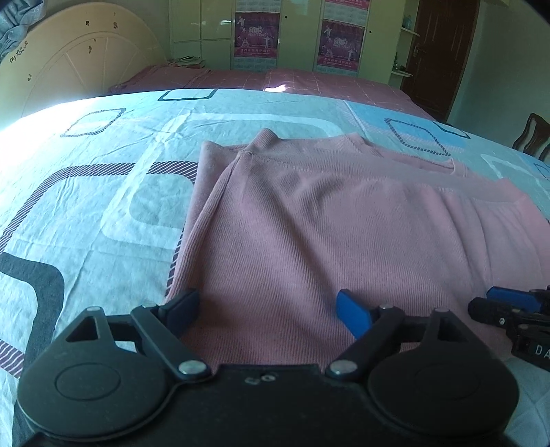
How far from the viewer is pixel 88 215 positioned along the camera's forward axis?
7.91 inches

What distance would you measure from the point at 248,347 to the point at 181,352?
0.07 m

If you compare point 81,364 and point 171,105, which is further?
point 171,105

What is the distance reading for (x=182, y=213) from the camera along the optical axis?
213mm

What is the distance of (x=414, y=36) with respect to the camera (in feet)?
6.02

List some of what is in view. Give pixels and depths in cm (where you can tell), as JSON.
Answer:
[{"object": "brown door", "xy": [443, 52], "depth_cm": 187.8}, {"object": "pink cover", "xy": [309, 81], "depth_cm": 130.9}, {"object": "light blue sheet", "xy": [86, 206], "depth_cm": 20.9}, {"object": "pink ribbed knit garment", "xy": [309, 224], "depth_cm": 19.9}, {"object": "cream headboard", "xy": [79, 62]}, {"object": "chair", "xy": [536, 137]}]

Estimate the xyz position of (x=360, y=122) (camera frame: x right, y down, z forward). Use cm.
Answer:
(14.7, -17.8, 36.3)

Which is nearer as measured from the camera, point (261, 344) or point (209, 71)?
point (261, 344)

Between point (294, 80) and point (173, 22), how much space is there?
147.1 cm

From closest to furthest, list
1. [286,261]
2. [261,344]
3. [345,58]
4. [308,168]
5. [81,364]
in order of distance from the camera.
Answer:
[81,364] → [261,344] → [286,261] → [308,168] → [345,58]

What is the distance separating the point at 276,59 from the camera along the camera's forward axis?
1.90 m

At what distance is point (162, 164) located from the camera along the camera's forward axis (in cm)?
25.6

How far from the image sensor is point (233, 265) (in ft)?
0.56

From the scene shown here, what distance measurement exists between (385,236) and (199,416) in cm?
18.8

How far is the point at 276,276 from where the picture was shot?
0.17 metres

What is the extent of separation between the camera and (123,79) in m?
1.22

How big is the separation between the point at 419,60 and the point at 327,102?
9.432 feet

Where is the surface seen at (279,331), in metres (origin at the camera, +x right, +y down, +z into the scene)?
(0.006, 0.057, 0.143)
